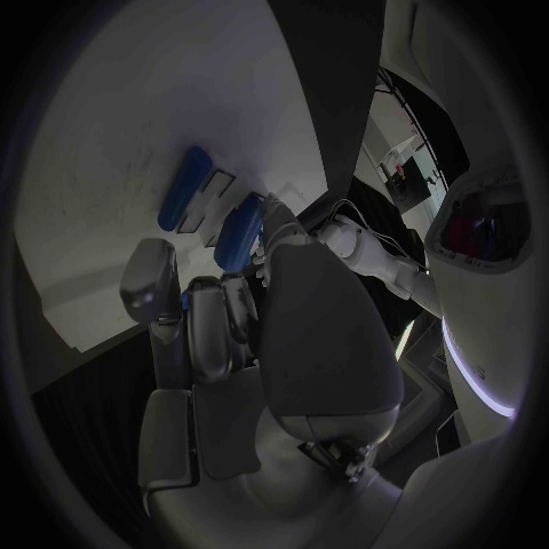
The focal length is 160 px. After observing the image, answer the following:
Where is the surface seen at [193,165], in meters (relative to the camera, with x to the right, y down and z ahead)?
(-0.042, -0.047, 0.069)

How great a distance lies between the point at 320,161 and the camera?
172mm

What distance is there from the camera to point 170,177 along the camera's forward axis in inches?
2.89

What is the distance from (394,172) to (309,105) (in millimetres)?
1739

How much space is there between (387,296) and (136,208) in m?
1.55

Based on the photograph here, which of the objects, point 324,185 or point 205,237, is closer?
point 205,237

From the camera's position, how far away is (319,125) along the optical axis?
0.358 ft

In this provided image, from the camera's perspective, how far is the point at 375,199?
1.10m

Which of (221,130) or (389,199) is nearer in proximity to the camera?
(221,130)

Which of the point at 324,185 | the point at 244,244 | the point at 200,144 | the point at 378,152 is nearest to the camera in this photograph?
the point at 200,144

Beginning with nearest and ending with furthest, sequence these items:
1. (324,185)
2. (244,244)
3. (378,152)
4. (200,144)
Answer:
(200,144) < (244,244) < (324,185) < (378,152)

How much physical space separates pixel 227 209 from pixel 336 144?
0.491 feet

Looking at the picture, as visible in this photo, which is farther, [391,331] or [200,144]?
[391,331]

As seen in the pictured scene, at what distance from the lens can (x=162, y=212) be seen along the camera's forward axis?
0.276 feet

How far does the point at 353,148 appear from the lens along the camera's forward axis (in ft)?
0.61

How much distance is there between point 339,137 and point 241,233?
14.5cm

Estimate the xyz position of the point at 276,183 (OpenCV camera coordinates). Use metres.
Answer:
(0.006, -0.080, 0.158)

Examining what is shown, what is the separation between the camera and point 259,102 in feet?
0.22

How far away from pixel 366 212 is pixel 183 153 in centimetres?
141.6

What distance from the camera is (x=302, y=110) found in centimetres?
8.6

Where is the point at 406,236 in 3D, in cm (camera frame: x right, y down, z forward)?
(118.0, -26.5, 101.3)

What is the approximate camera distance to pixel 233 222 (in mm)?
122
